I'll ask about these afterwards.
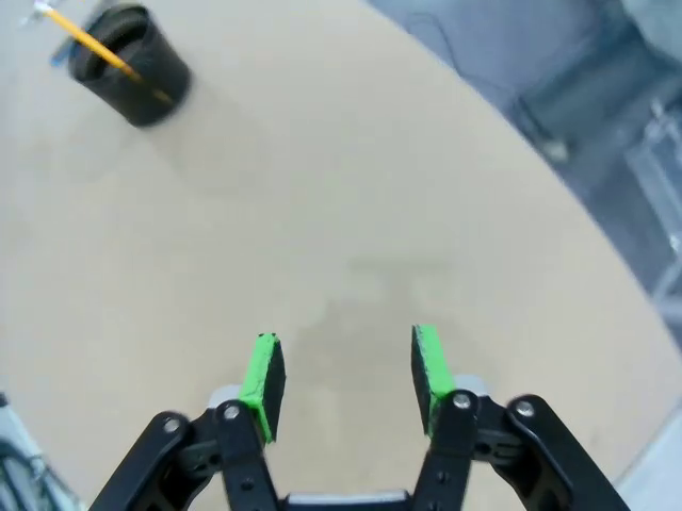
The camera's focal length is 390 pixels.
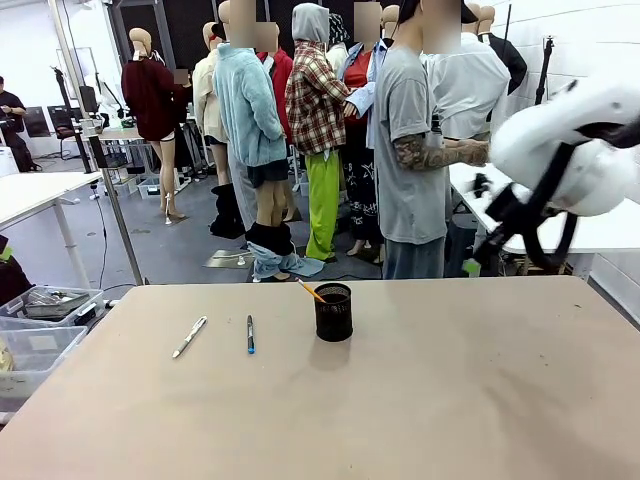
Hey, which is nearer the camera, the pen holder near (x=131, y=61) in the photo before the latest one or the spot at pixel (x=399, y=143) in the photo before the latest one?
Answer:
the pen holder near (x=131, y=61) in the photo before the latest one
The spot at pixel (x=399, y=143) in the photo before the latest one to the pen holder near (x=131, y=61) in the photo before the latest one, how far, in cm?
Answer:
22.7 cm
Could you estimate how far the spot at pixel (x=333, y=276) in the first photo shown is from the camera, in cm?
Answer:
30.7 cm
